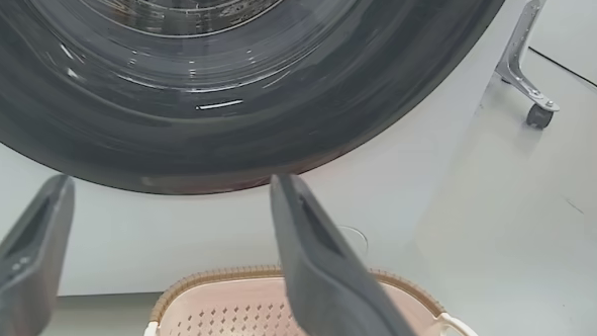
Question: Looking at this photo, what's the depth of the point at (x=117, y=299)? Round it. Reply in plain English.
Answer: Depth: 60 cm.

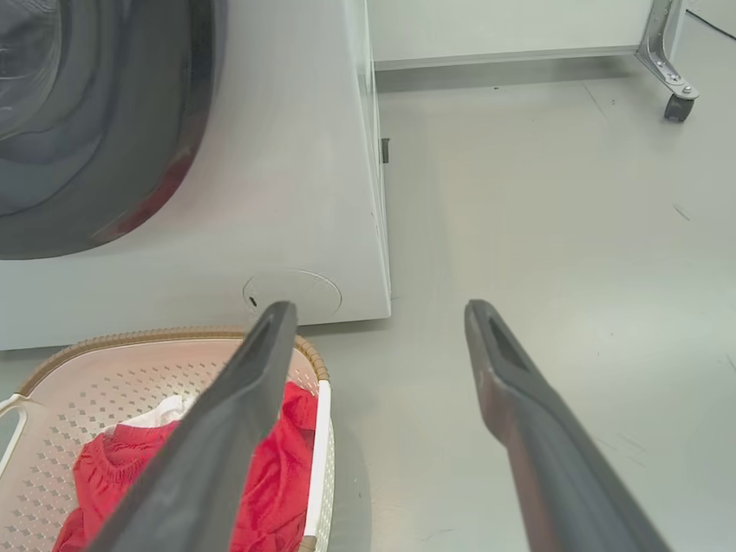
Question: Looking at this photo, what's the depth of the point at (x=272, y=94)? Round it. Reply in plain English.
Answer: Depth: 31 cm.

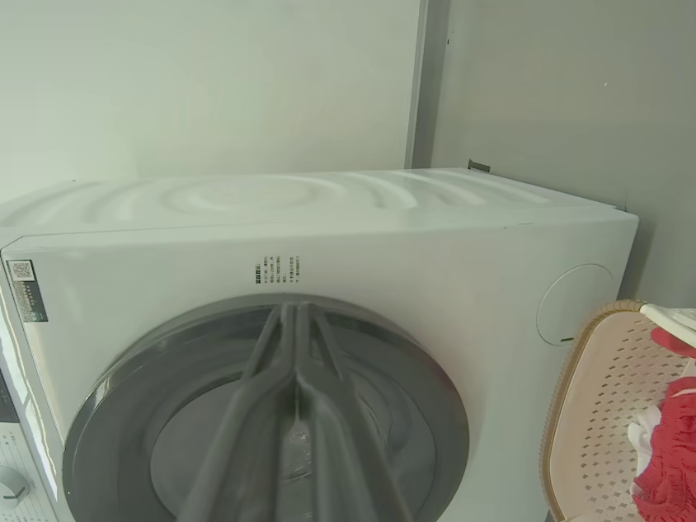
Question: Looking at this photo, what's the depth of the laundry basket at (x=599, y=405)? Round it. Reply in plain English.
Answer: Depth: 46 cm.

